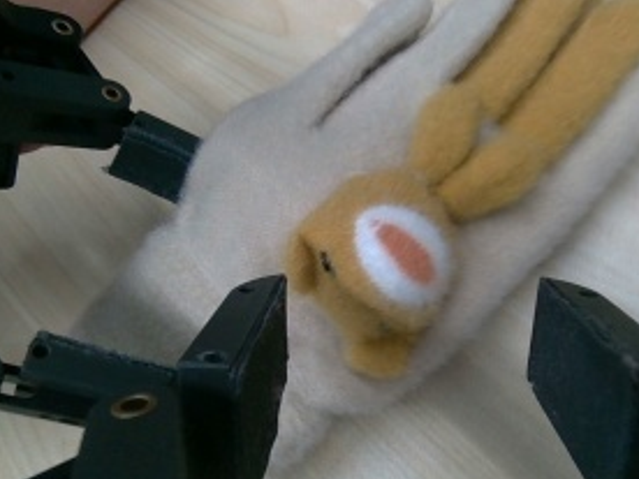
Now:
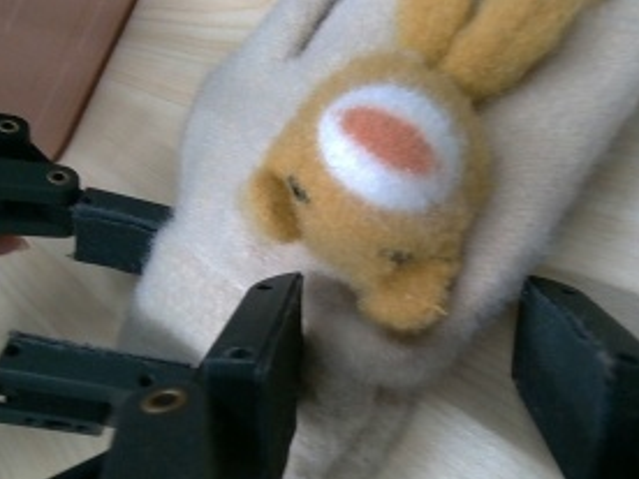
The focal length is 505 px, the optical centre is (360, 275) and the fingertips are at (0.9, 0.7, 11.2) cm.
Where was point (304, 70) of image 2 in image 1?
[327, 145]
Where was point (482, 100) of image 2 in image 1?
[459, 222]
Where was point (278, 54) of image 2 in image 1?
[305, 120]
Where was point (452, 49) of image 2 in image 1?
[448, 182]
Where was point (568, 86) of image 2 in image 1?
[513, 228]
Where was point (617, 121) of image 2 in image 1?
[535, 261]
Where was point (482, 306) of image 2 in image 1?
[428, 366]
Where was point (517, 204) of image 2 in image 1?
[465, 302]
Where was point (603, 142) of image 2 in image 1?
[524, 273]
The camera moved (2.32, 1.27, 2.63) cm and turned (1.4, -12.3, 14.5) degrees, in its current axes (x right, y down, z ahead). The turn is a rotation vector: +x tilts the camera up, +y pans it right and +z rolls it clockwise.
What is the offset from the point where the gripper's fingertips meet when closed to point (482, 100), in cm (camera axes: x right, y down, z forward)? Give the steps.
Same point in image 1: (459, 222)
Lens distortion: small
Without the rotation = (459, 222) rotated by (-1.4, 12.3, -14.5) degrees = (560, 193)
Parallax in y = 193 - 100 = 93 px
Pixels from centre = 193 - 275 = -82 px
Depth = (focal length * move down - pixels from centre * move ahead) / parallax = (505 * 1.27 - (-82) * 2.63) / 93 = (641.35 - (-215.66)) / 93 = 857.01 / 93 = 9.2 cm
Right of the camera = (x - centre x) * depth / focal length = (482 - 360) * 9.2 / 505 = 2.2 cm
Down from the camera = (y - centre y) * depth / focal length = (100 - 275) * 9.2 / 505 = -3.2 cm
Offset = (right, down, depth) - fingertips = (2.2, -3.2, 9.2) - (0.9, 0.7, 11.2) = (1.3, -3.9, -2.0) cm
Would closing now pinch that exact spot? no
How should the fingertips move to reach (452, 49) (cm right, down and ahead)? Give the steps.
Same point in image 1: (448, 182)
Lens distortion: small
Without the rotation = (448, 182) rotated by (-1.4, 12.3, -14.5) degrees = (537, 155)
Parallax in y = 155 - 49 = 106 px
Pixels from centre = 155 - 275 = -120 px
Depth = (focal length * move down - pixels from centre * move ahead) / parallax = (505 * 1.27 - (-120) * 2.63) / 106 = (641.35 - (-315.6)) / 106 = 956.95 / 106 = 9.0 cm
Right of the camera = (x - centre x) * depth / focal length = (452 - 360) * 9.0 / 505 = 1.6 cm
Down from the camera = (y - centre y) * depth / focal length = (49 - 275) * 9.0 / 505 = -4.0 cm
Offset = (right, down, depth) - fingertips = (1.6, -4.0, 9.0) - (0.9, 0.7, 11.2) = (0.7, -4.7, -2.2) cm
Would closing now pinch that exact spot? no
